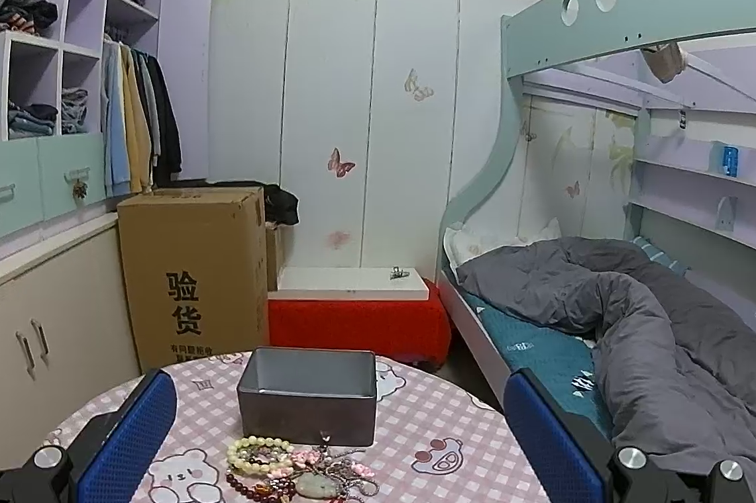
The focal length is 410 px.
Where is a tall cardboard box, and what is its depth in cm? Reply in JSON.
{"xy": [194, 246], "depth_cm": 119.3}
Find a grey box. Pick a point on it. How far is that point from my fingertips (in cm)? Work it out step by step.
Where the fingertips would meet: at (341, 370), depth ≈ 12.9 cm
Grey box: at (297, 395), depth ≈ 38.9 cm
Forward = object depth - fingertip depth = 38.9 - 12.9 = 26.0 cm
Right of the fingertips ≈ -4.1 cm
Down from the fingertips ≈ 10.0 cm
Total distance = √(forward² + right² + down²) = √(26.0² + (-4.1)² + 10.0²) = 28.2 cm
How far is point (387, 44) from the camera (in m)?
1.672
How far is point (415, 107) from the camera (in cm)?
175.9
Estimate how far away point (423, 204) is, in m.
1.891
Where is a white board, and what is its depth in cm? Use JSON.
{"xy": [415, 49], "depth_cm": 167.7}
